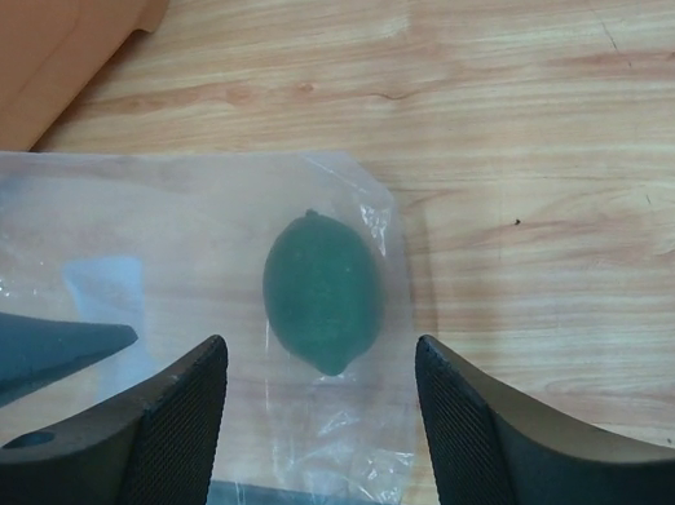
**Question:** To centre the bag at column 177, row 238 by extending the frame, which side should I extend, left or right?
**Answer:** left

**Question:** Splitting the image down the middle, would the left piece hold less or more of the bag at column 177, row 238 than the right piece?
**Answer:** more

